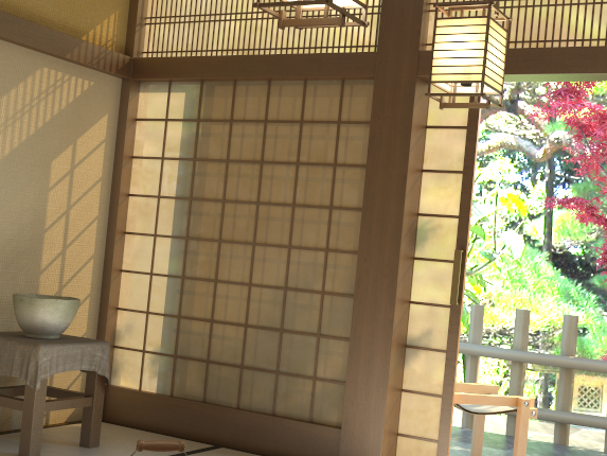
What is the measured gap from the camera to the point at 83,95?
5966mm

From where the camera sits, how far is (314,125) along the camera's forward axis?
5588 millimetres

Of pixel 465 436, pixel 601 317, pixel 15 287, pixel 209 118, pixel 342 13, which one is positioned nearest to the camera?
pixel 342 13

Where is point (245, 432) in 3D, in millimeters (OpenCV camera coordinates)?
(-346, 1217, 5605)

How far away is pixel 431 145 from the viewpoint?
531 centimetres

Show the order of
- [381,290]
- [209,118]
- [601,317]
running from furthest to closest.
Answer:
[601,317]
[209,118]
[381,290]

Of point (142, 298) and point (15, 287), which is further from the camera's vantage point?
point (142, 298)

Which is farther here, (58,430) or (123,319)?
(123,319)

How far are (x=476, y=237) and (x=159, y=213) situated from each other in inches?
226

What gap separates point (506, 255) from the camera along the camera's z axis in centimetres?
1095

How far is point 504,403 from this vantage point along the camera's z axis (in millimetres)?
5724

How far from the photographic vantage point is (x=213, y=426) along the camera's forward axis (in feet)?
18.8

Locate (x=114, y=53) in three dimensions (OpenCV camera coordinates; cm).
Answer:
(-120, -111, 608)

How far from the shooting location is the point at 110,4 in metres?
6.12

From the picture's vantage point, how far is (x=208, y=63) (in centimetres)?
591

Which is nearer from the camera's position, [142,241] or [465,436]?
[142,241]

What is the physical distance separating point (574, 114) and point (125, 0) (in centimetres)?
412

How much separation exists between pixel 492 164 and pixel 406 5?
19.9ft

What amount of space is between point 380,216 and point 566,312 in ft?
20.4

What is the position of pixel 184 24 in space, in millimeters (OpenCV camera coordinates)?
(-761, -1306, 6141)

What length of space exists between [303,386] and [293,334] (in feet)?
1.01

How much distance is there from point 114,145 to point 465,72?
3318 millimetres

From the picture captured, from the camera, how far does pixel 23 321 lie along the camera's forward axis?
513cm
